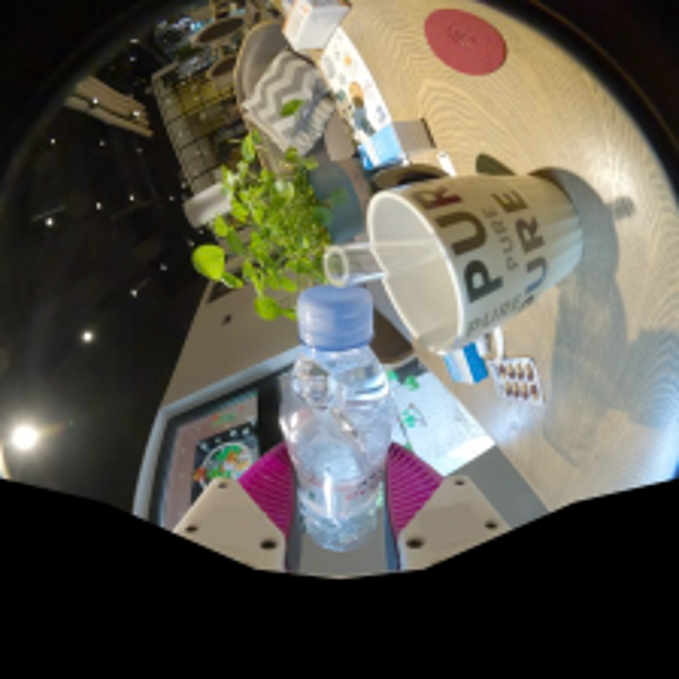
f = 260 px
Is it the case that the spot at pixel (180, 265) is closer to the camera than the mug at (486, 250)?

No.

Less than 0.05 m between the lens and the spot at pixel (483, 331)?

No.

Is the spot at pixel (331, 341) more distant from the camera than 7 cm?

Yes.

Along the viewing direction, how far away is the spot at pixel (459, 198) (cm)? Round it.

Somewhere near 9 cm.

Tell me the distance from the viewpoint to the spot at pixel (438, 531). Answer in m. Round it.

It's about 0.06 m away.

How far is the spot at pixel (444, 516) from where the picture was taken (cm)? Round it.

About 7 cm from the camera.

